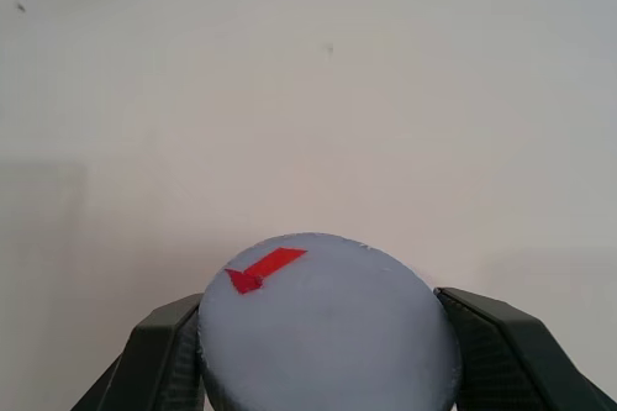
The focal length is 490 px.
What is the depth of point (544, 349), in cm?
6.9
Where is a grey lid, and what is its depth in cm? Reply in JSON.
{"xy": [330, 349], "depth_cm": 8.2}
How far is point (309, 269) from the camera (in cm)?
9.6
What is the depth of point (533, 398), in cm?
6.4
